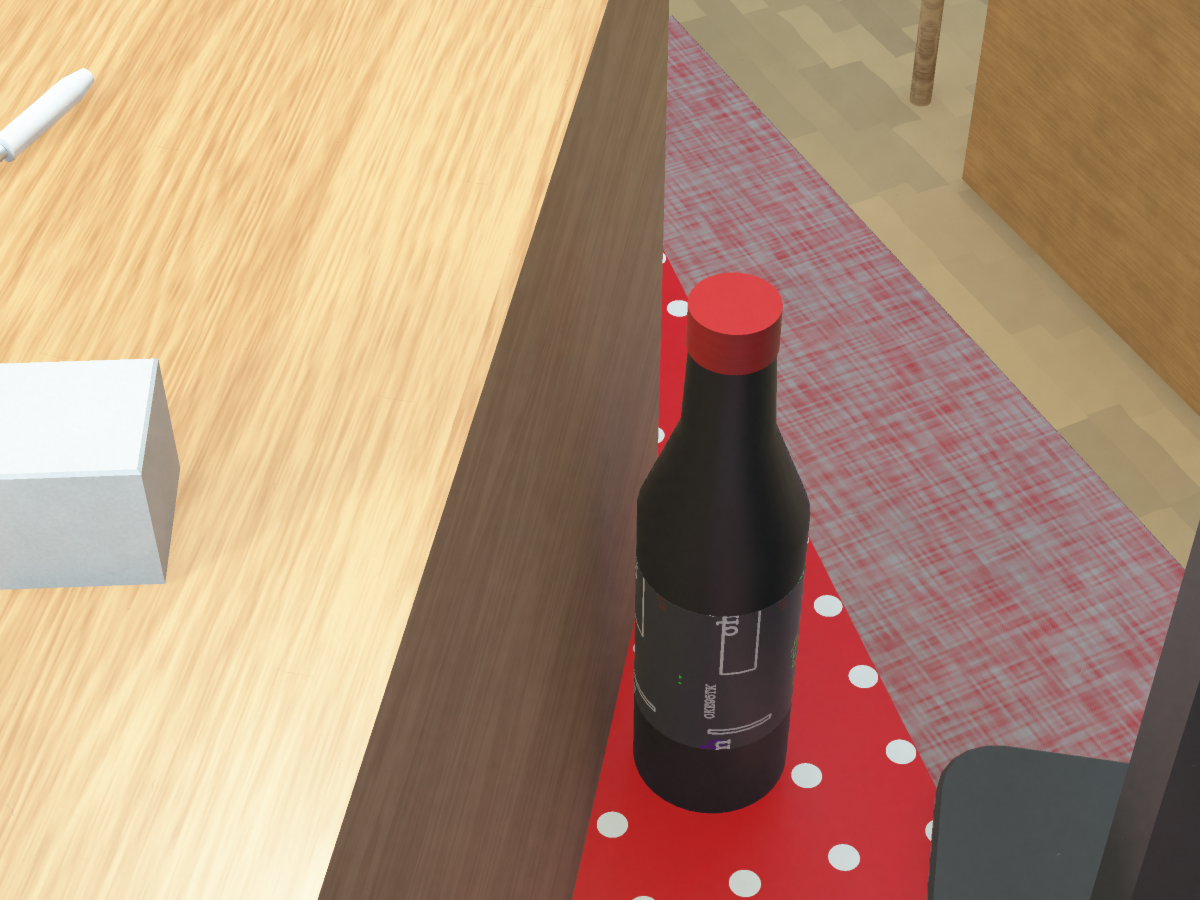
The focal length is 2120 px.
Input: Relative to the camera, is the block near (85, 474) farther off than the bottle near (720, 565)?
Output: No
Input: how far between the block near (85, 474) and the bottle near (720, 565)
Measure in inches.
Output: 13.0 inches
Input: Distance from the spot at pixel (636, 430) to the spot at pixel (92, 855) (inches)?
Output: 16.8 inches
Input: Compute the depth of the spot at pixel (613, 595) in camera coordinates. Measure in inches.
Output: 31.1 inches
